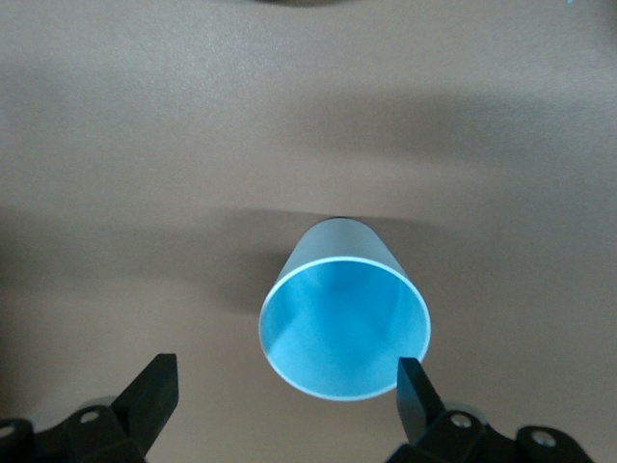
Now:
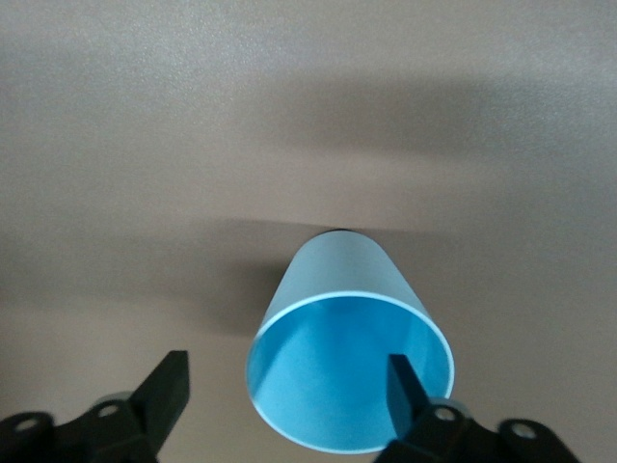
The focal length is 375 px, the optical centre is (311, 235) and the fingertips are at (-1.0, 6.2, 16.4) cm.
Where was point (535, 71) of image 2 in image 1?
[502, 80]
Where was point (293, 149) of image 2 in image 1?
[298, 147]
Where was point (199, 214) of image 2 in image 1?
[217, 205]
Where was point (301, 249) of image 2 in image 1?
[305, 234]
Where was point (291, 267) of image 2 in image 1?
[296, 247]
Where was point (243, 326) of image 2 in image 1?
[254, 306]
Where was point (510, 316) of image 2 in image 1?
[493, 296]
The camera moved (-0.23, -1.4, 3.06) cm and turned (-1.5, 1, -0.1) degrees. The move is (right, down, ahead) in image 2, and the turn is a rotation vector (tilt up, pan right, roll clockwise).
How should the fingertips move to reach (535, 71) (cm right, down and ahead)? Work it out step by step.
In image 1: (502, 80)
Lens distortion: small
Without the rotation = (502, 80) rotated by (1.5, -1, 0.1) degrees = (496, 70)
Shift in x = 496 − 535 = -39 px
Pixels from centre = 496 − 311 = 185 px
Depth = (focal length × move right − pixels from centre × move ahead) / shift = (375 × (-0.23) − 185 × 3.06) / (-39) = (-86.25 − 566.1) / (-39) = -652.35 / (-39) = 16.7 cm
Right of the camera ≈ 10.1 cm
Down from the camera ≈ -7.4 cm
From the fingertips = (right, down, depth) − fingertips = (10.1, -7.4, 16.7) − (-1.0, 6.2, 16.4) = (11.1, -13.6, 0.3) cm
If I closed now, would that point be between the fingertips? no
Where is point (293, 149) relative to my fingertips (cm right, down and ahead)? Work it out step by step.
In image 1: (298, 147)
Lens distortion: small, but the shift is too small to rely on once the turn is undone
Estimated depth ≈ 18.9 cm
Right of the camera = (x − centre x) × depth / focal length = (293 − 311) × 18.9 / 375 = -0.9 cm
Down from the camera = (y − centre y) × depth / focal length = (149 − 235) × 18.9 / 375 = -4.3 cm
From the fingertips = (right, down, depth) − fingertips = (-0.9, -4.3, 18.9) − (-1.0, 6.2, 16.4) = (0.1, -10.5, 2.5) cm
If I closed now, would that point be between the fingertips? no
